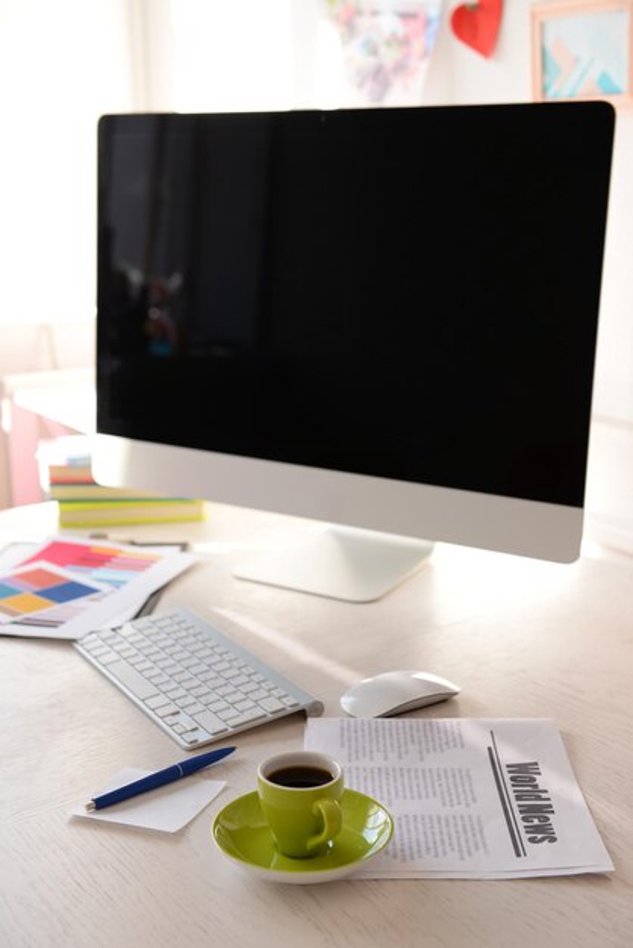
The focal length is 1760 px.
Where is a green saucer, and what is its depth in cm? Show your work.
Position in the image: (324, 868)
Edge pixels: (215, 842), (389, 838)
Apparent span = sqrt((389 - 215)^2 + (842 - 838)^2) = 174 px
Actual span ≈ 12.3 cm
Depth = focal length * actual span / apparent span = 1760 * 12.3 / 174 = 124.4 cm
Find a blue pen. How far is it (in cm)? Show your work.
Position in the image: (159, 779)
Edge pixels: (87, 807), (233, 748)
Apparent span = sqrt((233 - 87)^2 + (807 - 748)^2) = 157 px
Actual span ≈ 12.0 cm
Depth = focal length * actual span / apparent span = 1760 * 12.0 / 157 = 134.5 cm
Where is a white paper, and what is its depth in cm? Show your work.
Position in the image: (468, 794)
Edge pixels: (305, 739), (601, 842)
Apparent span = sqrt((601 - 305)^2 + (842 - 739)^2) = 313 px
Actual span ≈ 23.5 cm
Depth = focal length * actual span / apparent span = 1760 * 23.5 / 313 = 132.1 cm
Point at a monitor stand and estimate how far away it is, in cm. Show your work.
Position in the image: (341, 564)
Edge pixels: (233, 573), (427, 556)
Apparent span = sqrt((427 - 233)^2 + (573 - 556)^2) = 195 px
Actual span ≈ 19.9 cm
Depth = focal length * actual span / apparent span = 1760 * 19.9 / 195 = 179.6 cm
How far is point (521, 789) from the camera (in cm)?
132.0
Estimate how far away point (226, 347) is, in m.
1.740
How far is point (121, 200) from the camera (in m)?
1.807
